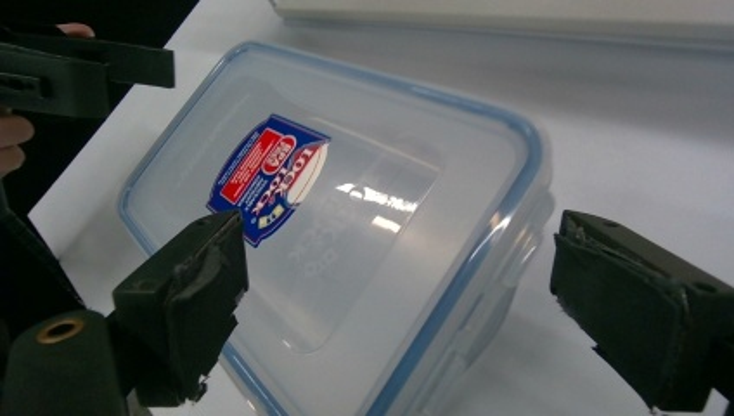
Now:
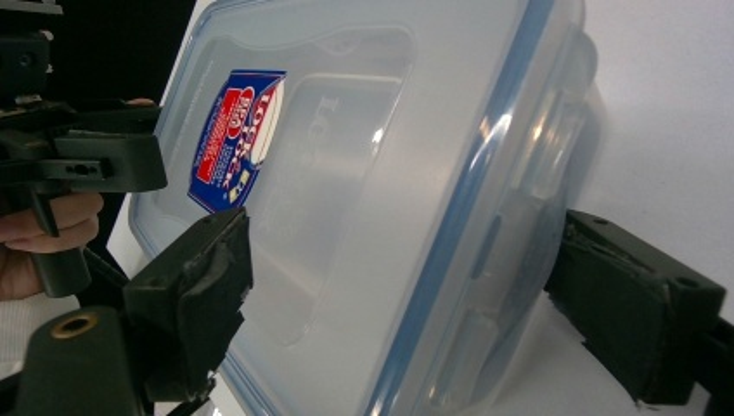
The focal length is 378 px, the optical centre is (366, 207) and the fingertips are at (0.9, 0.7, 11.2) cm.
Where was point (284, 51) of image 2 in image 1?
[330, 119]
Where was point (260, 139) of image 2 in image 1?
[299, 184]
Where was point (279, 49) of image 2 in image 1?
[325, 116]
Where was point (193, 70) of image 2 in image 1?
[221, 93]
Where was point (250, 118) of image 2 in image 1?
[289, 163]
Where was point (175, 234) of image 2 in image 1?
[171, 236]
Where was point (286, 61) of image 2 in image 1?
[331, 129]
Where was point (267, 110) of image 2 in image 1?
[308, 162]
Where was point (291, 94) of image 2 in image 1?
[334, 158]
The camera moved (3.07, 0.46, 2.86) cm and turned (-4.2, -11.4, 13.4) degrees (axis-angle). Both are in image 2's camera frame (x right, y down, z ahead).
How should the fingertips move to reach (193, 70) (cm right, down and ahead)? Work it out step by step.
Same point in image 1: (221, 93)
Lens distortion: small
Without the rotation = (221, 93) rotated by (4.2, 11.4, -13.4) degrees = (275, 97)
Shift in x = 275 - 193 = 82 px
Pixels from centre = 275 - 366 = -91 px
Depth = (focal length × move right - pixels from centre × move ahead) / shift = (378 × 3.07 - (-91) × 2.86) / 82 = (1160.46 - (-260.26)) / 82 = 1420.72 / 82 = 17.3 cm
Right of the camera = (x - centre x) × depth / focal length = (193 - 366) × 17.3 / 378 = -7.9 cm
Down from the camera = (y - centre y) × depth / focal length = (70 - 207) × 17.3 / 378 = -6.3 cm
Offset = (right, down, depth) - fingertips = (-7.9, -6.3, 17.3) - (0.9, 0.7, 11.2) = (-8.8, -7.0, 6.1) cm
If I closed now, would that point be between the fingertips? no
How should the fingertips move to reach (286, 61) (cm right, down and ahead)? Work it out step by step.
Same point in image 1: (331, 129)
Lens distortion: small
Without the rotation = (331, 129) rotated by (4.2, 11.4, -13.4) degrees = (385, 102)
Shift in x = 385 - 286 = 99 px
Pixels from centre = 385 - 366 = 19 px
Depth = (focal length × move right - pixels from centre × move ahead) / shift = (378 × 3.07 - 19 × 2.86) / 99 = (1160.46 - 54.34) / 99 = 1106.12 / 99 = 11.2 cm
Right of the camera = (x - centre x) × depth / focal length = (286 - 366) × 11.2 / 378 = -2.4 cm
Down from the camera = (y - centre y) × depth / focal length = (61 - 207) × 11.2 / 378 = -4.3 cm
Offset = (right, down, depth) - fingertips = (-2.4, -4.3, 11.2) - (0.9, 0.7, 11.2) = (-3.3, -5.0, 0.0) cm
If I closed now, would that point be between the fingertips? no
